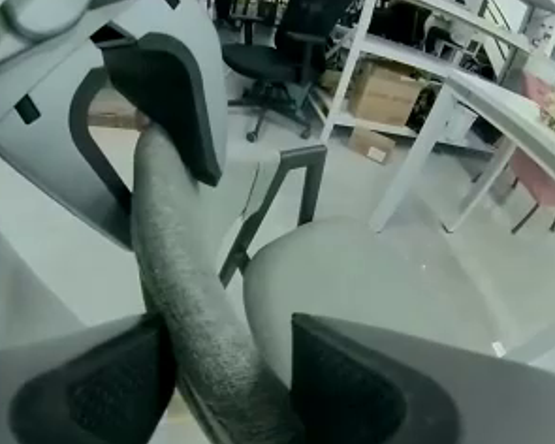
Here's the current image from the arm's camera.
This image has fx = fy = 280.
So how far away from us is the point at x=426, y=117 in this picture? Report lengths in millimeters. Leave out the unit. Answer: 1776
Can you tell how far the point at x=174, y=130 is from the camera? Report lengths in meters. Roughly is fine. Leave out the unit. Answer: 0.15
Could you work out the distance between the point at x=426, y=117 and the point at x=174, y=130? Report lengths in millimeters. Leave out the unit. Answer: 2057
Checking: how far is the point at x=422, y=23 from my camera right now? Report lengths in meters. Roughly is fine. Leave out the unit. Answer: 2.55
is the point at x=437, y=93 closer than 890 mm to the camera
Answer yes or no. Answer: no
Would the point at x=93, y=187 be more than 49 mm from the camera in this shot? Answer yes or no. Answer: yes
